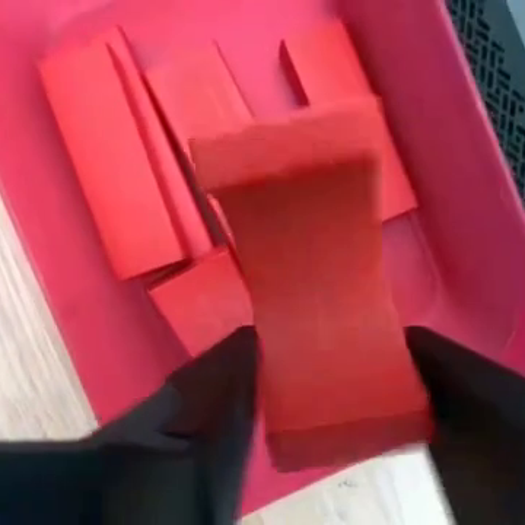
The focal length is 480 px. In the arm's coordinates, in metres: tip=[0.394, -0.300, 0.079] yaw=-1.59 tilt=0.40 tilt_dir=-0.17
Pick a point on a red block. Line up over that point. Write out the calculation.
Red block: at (344, 403)
Where the gripper would land: (335, 345)
Error right in the picture ≈ -0.003 m
Error up in the picture ≈ -0.007 m
Picture right, in the arm's axes = (cos(yaw), sin(yaw)) = (cos(-1.59), sin(-1.59)) = (-0.019, -1.000)
Picture up, in the arm's axes = (-sin(yaw), cos(yaw)) = (1.000, -0.019)
Move = error right × picture right + error up × picture up = -0.003 × (-0.019, -1.000) + (-0.007) × (1.000, -0.019) = (-0.007, 0.003) m
Goal = tip + move = (0.394, -0.300) + (-0.007, 0.003) = (0.387, -0.297) m
Distance to move = √((-0.007)² + 0.003²) = 0.008 m
Lined up before moving (within 0.02 m)? 0.008 < 0.02, so yes
